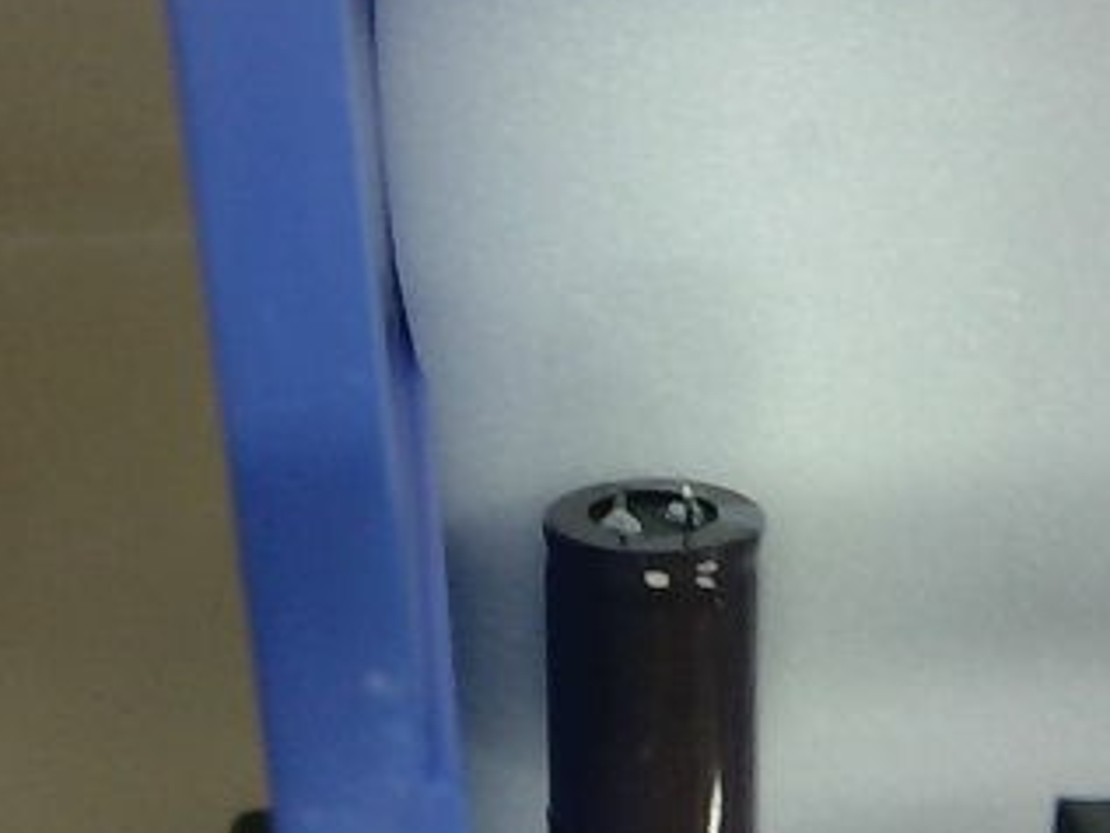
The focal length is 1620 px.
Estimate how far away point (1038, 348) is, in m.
0.244
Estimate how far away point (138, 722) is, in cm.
26.1
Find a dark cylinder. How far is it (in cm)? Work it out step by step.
Position in the image: (656, 684)
Endpoints: (547, 693), (754, 693)
Span in the image = 754 - 547 = 207 px
Real span ≈ 2.9 cm
Distance = focal length * real span / span in the image = 1620 * 2.9 / 207 = 22.7 cm
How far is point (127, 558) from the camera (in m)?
0.254
